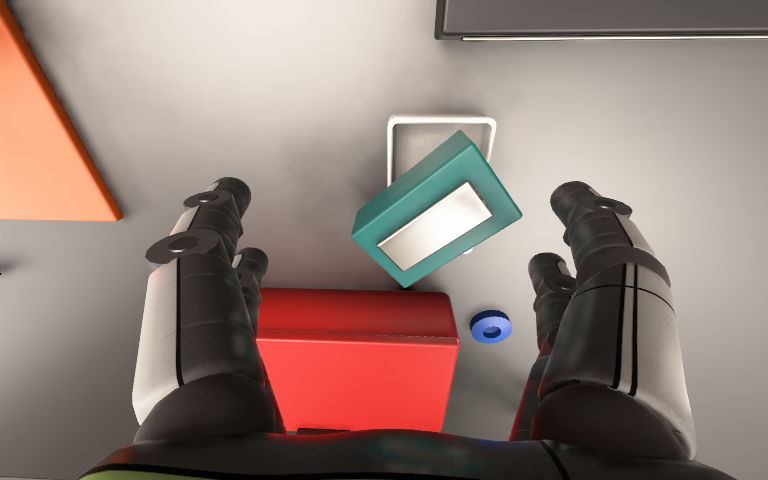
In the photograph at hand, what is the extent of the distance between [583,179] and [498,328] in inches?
5.64

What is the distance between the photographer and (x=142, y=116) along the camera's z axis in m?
0.178

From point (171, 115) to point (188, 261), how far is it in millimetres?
161

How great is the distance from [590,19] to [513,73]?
0.135 ft

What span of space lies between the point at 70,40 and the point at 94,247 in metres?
0.154

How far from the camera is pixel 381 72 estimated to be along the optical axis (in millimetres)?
160

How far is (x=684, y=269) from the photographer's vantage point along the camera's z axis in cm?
22.2

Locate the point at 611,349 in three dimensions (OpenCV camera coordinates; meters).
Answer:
(0.038, 0.018, 0.047)

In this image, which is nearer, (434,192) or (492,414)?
(434,192)

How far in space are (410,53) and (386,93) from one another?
0.077 feet

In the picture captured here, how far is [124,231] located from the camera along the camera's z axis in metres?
0.225

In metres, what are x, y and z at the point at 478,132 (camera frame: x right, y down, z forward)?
(0.057, -0.065, 0.171)

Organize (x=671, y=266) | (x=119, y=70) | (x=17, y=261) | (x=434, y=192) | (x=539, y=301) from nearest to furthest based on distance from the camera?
(x=539, y=301)
(x=434, y=192)
(x=119, y=70)
(x=671, y=266)
(x=17, y=261)

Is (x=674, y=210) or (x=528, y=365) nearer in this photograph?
(x=674, y=210)

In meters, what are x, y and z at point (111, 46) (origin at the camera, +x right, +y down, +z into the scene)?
(-0.152, -0.108, 0.159)

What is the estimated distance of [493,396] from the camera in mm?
325

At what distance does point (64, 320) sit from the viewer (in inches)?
11.25

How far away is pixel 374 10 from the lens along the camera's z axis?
14.5 cm

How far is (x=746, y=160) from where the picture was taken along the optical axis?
0.177m

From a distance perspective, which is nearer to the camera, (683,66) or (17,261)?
(683,66)

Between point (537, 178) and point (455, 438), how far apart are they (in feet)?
0.620

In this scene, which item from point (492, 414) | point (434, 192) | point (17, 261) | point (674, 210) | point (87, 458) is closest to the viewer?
point (434, 192)

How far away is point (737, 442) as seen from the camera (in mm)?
356
